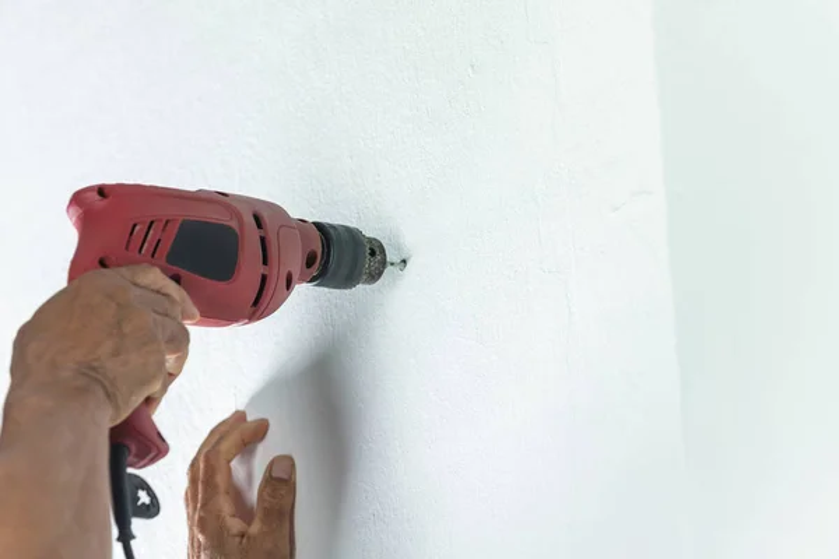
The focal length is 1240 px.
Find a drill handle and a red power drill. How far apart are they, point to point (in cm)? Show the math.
Drill handle: pixel (140, 439), depth ~ 89.0 cm
Red power drill: pixel (213, 260), depth ~ 93.1 cm
Difference in the image plane ~ 13.7 cm
Depth difference = 93.1 - 89.0 = 4.1 cm
Straight-line distance = sqrt(difference in the image plane**2 + depth difference**2) = sqrt(13.7**2 + 4.1**2) = 14.3 cm
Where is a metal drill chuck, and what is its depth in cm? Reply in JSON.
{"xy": [348, 257], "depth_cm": 99.2}
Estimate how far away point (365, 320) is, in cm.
103.8
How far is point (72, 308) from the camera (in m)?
0.865
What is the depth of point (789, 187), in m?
0.773
